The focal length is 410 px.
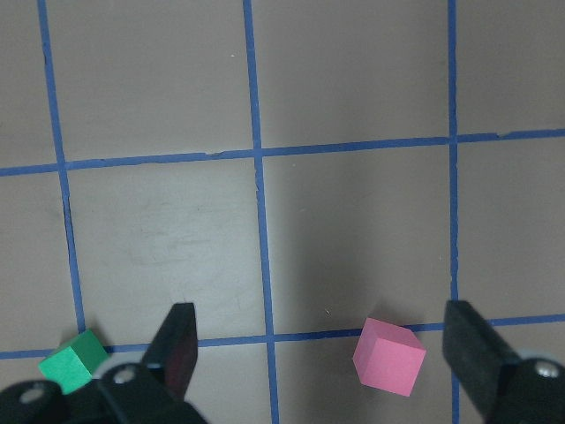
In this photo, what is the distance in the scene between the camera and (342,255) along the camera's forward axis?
51.6 centimetres

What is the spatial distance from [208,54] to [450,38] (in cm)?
28.5

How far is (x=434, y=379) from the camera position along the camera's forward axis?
1.768 feet

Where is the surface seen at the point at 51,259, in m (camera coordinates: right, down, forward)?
(-0.295, 0.060, 0.511)

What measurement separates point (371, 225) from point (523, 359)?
1.325 ft

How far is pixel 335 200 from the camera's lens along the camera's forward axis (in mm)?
507

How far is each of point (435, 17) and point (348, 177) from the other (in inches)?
8.32

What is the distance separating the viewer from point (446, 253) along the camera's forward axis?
0.518 metres

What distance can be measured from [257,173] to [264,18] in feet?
0.591

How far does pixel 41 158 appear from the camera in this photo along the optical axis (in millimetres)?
495

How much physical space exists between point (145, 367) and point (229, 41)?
1.460ft

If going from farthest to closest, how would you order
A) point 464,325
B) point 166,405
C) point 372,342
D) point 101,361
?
point 101,361 → point 372,342 → point 464,325 → point 166,405

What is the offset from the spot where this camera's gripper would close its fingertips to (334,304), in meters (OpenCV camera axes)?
(0.045, 0.080, 0.364)

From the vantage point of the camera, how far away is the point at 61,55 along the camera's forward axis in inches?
18.93

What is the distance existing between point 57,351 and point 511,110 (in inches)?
24.12

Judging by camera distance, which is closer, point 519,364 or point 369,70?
point 519,364

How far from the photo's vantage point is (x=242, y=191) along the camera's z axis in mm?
504

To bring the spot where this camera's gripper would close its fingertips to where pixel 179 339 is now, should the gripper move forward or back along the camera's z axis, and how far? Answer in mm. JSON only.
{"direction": "back", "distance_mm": 36}

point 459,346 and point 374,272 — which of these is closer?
point 459,346

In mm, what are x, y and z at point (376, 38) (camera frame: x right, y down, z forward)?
(102, -202, 484)

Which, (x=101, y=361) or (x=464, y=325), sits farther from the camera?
(x=101, y=361)

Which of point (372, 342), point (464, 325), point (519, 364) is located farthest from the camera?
point (372, 342)

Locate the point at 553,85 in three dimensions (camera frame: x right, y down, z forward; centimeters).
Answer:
(31.7, -15.1, 49.4)

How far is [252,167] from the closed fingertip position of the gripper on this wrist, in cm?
35.8

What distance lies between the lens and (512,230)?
1.692ft

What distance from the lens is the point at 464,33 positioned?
0.485m

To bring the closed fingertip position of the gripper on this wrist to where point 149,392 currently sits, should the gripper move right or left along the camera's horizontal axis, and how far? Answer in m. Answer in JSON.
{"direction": "left", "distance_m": 0.043}
